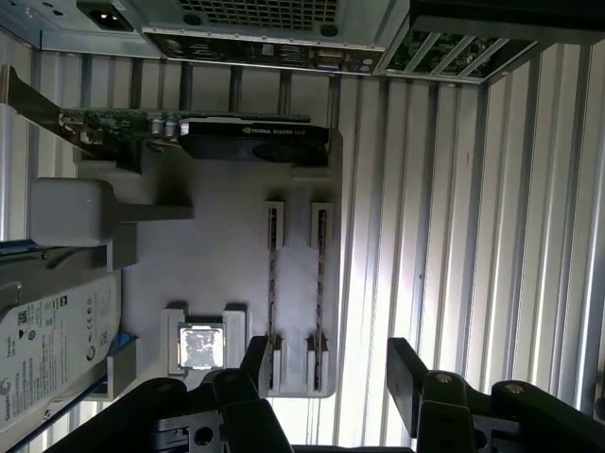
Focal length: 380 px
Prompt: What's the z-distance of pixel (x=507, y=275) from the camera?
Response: Roughly 12.0 inches.

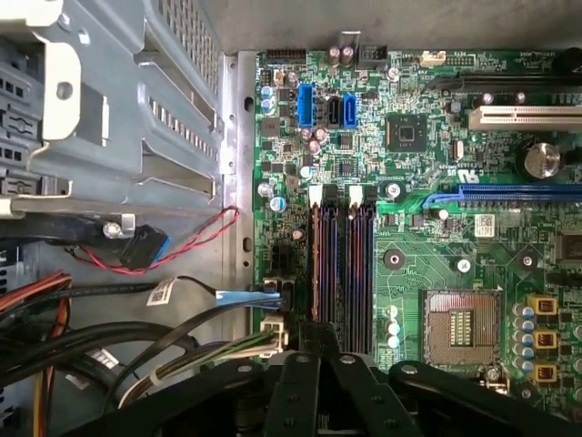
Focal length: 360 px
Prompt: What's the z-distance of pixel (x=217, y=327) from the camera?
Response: Roughly 8.5 inches.

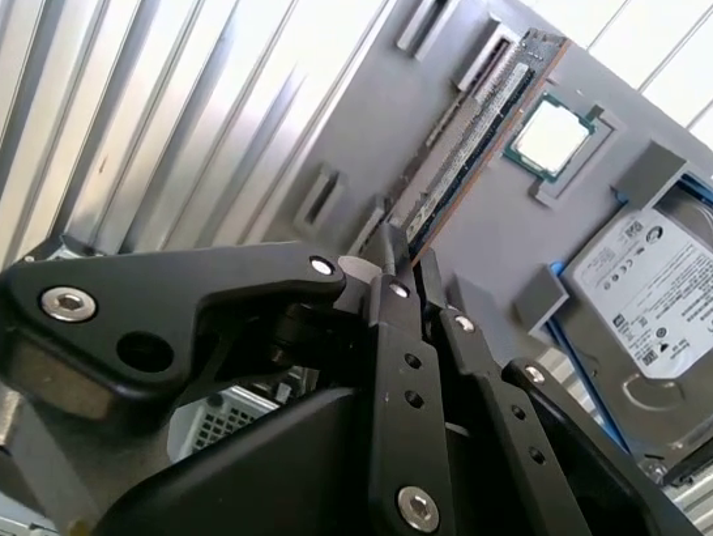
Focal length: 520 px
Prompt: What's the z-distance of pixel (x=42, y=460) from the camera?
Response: Roughly 2.5 inches.

